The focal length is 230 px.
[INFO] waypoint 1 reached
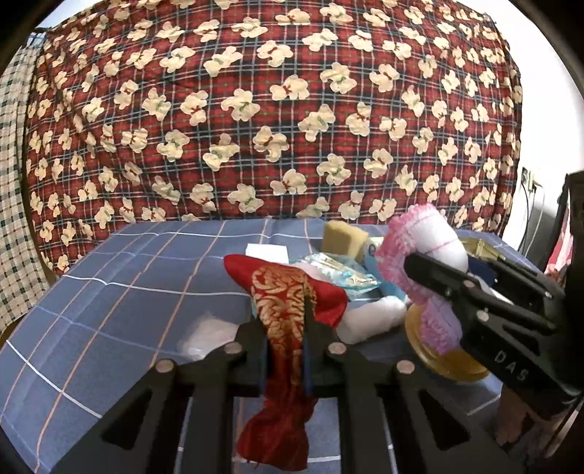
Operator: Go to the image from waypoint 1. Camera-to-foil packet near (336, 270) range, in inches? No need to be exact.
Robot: Roughly 11 in.
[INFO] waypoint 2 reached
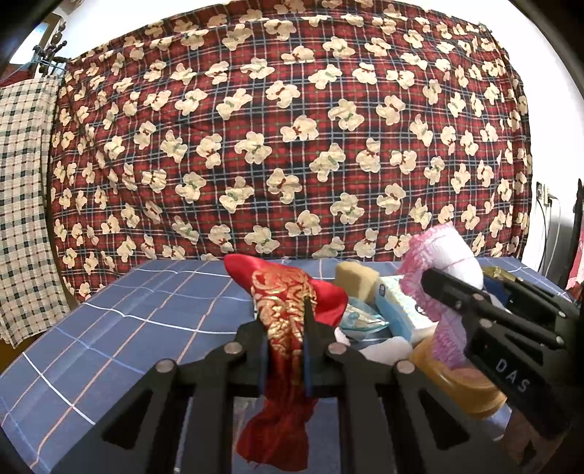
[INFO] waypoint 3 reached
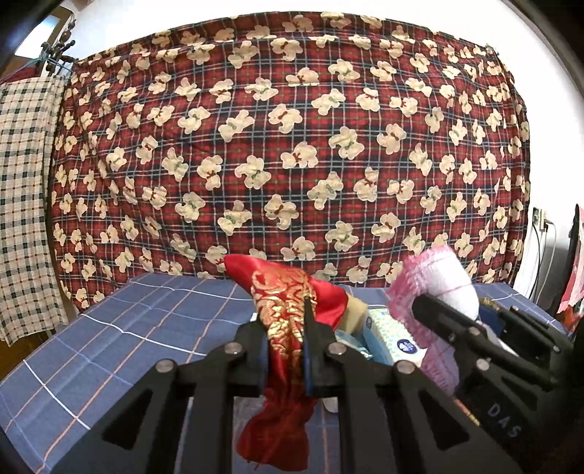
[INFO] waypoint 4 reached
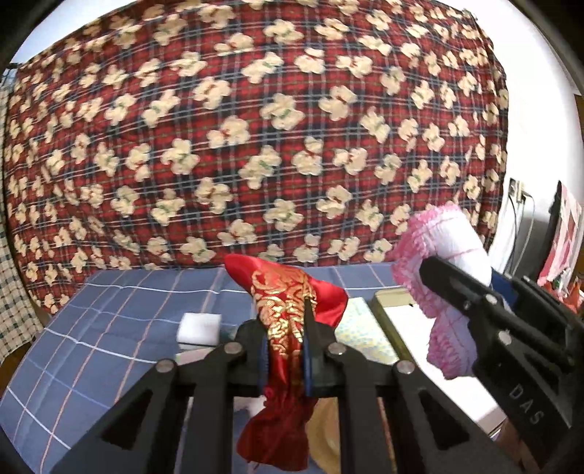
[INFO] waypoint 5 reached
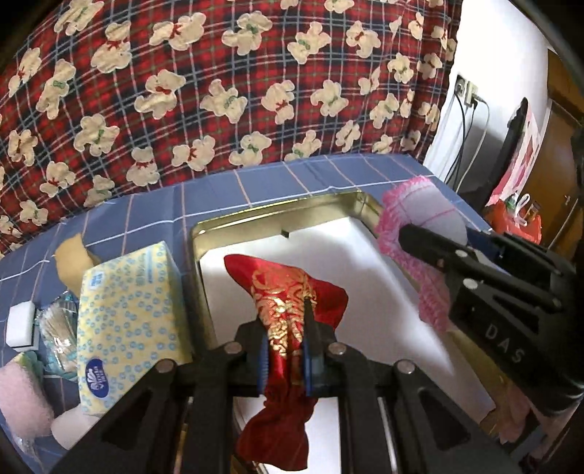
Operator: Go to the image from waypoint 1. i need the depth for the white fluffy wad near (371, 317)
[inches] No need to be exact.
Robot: Depth: 8 in.
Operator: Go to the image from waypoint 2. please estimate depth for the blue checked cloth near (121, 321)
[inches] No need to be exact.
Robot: Depth: 10 in.
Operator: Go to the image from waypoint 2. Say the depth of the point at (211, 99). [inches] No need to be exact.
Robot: Maybe 16 in.
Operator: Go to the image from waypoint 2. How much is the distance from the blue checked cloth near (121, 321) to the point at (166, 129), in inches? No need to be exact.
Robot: Straight line: 17 in.
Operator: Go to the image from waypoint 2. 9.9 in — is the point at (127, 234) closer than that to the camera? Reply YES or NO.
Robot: NO
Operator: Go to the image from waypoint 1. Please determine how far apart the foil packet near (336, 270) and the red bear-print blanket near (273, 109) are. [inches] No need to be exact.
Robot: About 13 in, straight-line.
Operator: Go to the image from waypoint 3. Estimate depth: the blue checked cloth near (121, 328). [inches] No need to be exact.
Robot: It's about 11 in away.
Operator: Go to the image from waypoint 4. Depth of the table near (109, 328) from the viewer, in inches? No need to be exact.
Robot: About 11 in from the camera.
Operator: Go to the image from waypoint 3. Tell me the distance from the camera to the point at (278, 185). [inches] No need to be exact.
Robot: It's about 18 in away.
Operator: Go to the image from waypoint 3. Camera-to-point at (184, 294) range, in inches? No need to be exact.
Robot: The camera is 17 in from the point at (184, 294).
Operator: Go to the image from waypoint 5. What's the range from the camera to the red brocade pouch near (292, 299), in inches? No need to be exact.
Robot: Maybe 4 in.
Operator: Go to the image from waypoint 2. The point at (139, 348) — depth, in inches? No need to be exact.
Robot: It's 9 in away.
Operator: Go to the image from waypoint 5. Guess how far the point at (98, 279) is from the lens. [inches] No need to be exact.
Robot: Approximately 5 in.
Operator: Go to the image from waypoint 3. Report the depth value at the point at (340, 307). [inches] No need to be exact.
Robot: 5 in from the camera.
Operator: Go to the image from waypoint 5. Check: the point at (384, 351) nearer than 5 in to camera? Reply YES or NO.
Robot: NO
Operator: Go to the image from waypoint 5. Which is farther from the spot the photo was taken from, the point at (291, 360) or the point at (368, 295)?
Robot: The point at (368, 295) is the more distant one.
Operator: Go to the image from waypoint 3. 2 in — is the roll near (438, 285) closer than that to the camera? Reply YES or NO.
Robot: NO
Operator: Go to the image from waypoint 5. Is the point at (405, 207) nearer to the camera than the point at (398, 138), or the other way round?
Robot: The point at (405, 207) is closest.
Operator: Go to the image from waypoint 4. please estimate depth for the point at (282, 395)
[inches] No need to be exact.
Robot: Looks like 3 in.
